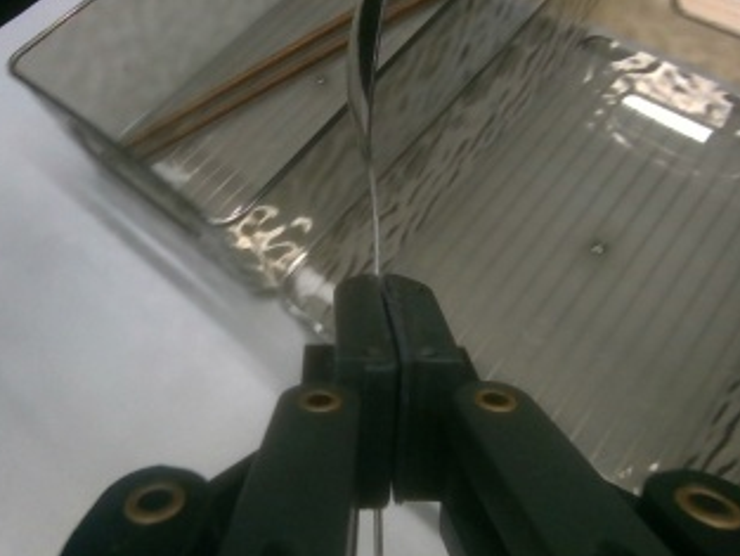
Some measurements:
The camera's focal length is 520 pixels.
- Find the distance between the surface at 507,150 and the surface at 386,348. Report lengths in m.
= 0.228
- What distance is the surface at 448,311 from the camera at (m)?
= 0.247
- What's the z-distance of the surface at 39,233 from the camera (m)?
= 0.278
